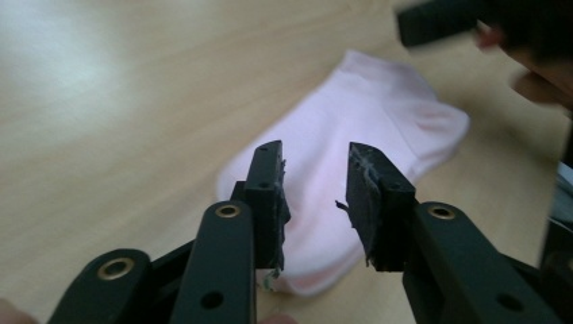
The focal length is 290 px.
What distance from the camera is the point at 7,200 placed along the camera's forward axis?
11.7cm

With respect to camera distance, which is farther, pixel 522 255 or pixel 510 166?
pixel 510 166

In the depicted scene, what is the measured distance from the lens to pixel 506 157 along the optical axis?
221 millimetres

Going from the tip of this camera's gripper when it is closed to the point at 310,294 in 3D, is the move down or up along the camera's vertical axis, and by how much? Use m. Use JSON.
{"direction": "down", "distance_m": 0.053}

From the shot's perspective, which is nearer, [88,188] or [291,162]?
[88,188]

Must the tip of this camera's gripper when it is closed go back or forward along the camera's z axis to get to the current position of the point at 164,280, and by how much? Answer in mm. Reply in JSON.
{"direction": "back", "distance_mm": 51}

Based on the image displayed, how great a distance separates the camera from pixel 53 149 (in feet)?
0.445

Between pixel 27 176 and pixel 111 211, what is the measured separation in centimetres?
4.0

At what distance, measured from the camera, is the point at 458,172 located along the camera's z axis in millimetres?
197

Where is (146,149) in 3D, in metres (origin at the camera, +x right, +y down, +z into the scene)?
(-0.071, -0.007, 0.148)

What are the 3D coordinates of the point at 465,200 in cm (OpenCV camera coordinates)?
(11.1, 2.4, 18.1)

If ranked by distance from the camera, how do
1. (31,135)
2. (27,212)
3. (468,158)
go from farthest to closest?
(468,158) > (31,135) > (27,212)

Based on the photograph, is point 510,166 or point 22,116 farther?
point 510,166

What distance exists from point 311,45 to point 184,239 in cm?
20.0

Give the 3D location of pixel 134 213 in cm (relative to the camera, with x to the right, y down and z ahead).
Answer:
(-6.6, 2.2, 12.6)

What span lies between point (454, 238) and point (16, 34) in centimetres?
24.9

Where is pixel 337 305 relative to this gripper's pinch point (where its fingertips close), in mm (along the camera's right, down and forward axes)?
(11, 58, 10)

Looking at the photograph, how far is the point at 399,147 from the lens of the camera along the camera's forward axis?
18.8 cm

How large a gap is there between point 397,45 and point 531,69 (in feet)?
0.433

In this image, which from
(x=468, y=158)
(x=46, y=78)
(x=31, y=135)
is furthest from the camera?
(x=468, y=158)

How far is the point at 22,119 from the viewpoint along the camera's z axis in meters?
0.142

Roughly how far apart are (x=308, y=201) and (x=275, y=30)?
0.177 metres

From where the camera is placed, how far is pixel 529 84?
0.198 m

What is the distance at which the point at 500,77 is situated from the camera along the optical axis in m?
0.314

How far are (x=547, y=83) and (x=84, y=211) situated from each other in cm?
27.6

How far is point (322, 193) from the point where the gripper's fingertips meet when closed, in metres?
0.042

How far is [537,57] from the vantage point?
0.168 metres
